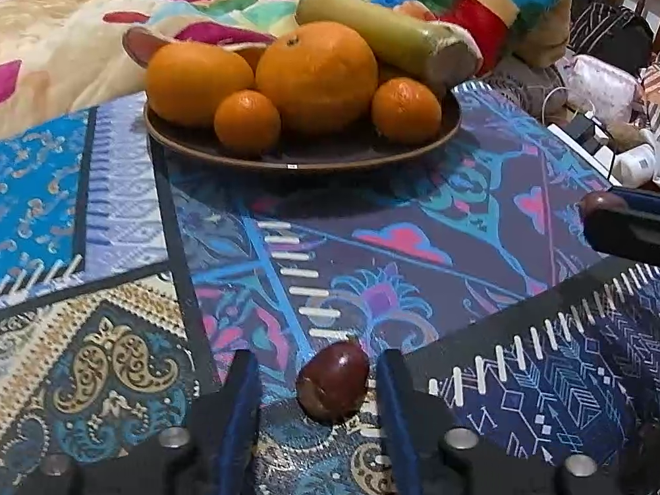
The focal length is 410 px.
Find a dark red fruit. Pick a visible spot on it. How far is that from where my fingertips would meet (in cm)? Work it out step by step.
Where the fingertips would meet: pixel (319, 364), depth: about 13.1 cm
Dark red fruit: pixel (333, 378), depth: about 11.7 cm
Ahead = object depth - fingertip depth = 11.7 - 13.1 = -1.4 cm
Right of the fingertips: about 0.4 cm
Down from the fingertips: about 0.1 cm
Distance = sqrt(ahead^2 + right^2 + down^2) = sqrt((-1.4)^2 + 0.4^2 + 0.1^2) = 1.5 cm
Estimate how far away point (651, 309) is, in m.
0.153
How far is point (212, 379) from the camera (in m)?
0.126
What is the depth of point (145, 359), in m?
0.130
